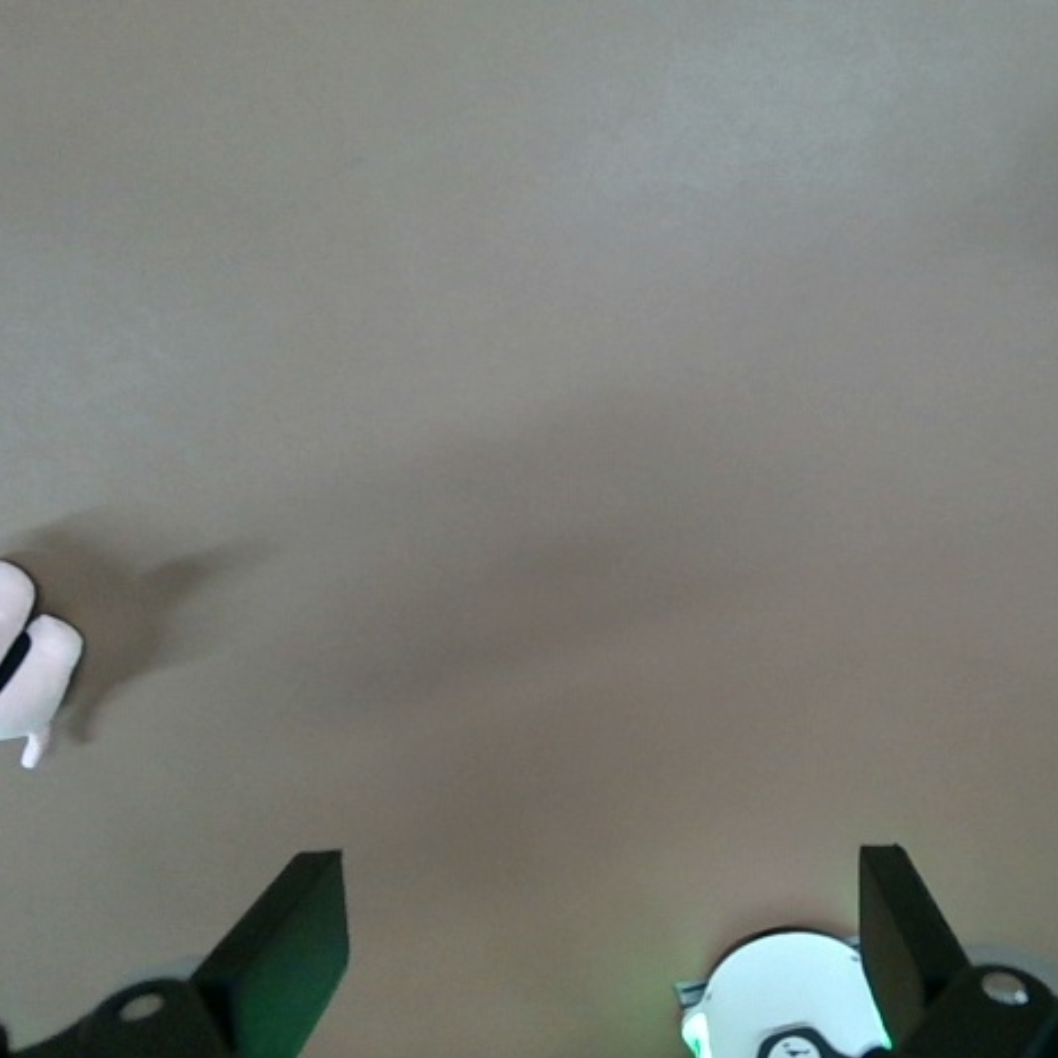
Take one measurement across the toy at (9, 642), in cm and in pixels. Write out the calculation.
True size ~ 11.6 cm
Opposite edges: (9, 563), (9, 737)
Size in pixels = 737 - 563 = 174 px
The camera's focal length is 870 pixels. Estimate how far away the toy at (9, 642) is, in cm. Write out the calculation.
Distance from the camera = focal length * true size / size in pixels = 870 * 11.6 / 174 = 58.0 cm
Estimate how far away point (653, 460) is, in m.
0.593
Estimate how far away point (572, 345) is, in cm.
56.8
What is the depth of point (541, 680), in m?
0.644
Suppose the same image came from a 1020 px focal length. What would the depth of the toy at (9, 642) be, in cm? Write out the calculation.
Distance from the camera = focal length * true size / size in pixels = 1020 * 11.6 / 174 = 68.0 cm
